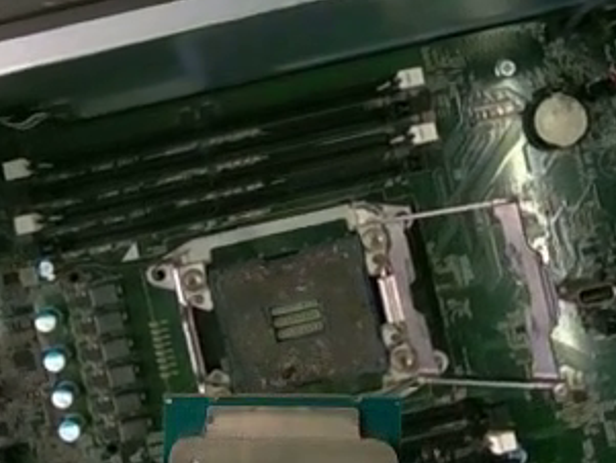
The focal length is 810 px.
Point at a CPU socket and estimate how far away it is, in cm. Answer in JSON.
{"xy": [299, 302], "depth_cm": 30.7}
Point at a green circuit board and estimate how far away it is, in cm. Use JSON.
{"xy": [58, 218], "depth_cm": 30.7}
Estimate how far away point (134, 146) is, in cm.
31.1
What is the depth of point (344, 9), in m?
0.229
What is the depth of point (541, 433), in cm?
30.6
